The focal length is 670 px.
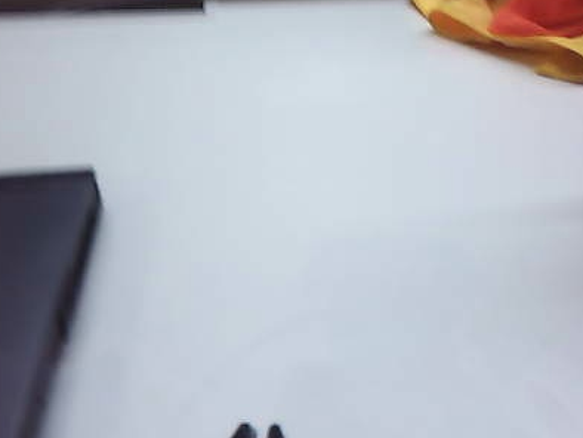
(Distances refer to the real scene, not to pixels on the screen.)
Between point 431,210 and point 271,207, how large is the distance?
0.091m

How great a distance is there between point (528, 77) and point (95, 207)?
13.77 inches

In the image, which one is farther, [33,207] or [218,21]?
[218,21]

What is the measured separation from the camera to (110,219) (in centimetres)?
38.1

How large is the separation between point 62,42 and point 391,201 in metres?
0.372

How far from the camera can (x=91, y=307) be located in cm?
32.3

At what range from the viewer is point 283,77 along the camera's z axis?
1.752ft

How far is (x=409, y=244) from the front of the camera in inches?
13.94

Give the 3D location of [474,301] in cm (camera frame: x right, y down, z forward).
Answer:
(8.6, 3.9, 31.8)

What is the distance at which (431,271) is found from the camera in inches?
13.21

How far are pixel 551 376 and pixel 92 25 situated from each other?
52.8 cm

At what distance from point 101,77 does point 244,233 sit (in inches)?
9.61

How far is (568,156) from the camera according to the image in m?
0.425

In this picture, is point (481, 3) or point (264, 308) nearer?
point (264, 308)

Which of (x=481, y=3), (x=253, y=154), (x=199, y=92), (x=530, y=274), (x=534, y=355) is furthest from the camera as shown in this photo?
(x=481, y=3)

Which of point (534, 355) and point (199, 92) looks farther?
point (199, 92)

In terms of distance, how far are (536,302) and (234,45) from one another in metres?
0.378

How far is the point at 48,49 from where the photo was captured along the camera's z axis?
1.937 feet

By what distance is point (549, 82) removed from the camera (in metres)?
0.518

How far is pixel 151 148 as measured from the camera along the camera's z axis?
0.443m

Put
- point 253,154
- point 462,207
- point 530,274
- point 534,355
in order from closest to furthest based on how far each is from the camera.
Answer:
point 534,355
point 530,274
point 462,207
point 253,154

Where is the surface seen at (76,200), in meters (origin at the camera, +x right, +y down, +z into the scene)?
(-0.113, -0.010, 0.359)

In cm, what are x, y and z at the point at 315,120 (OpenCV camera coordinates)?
(1.7, -7.0, 47.2)
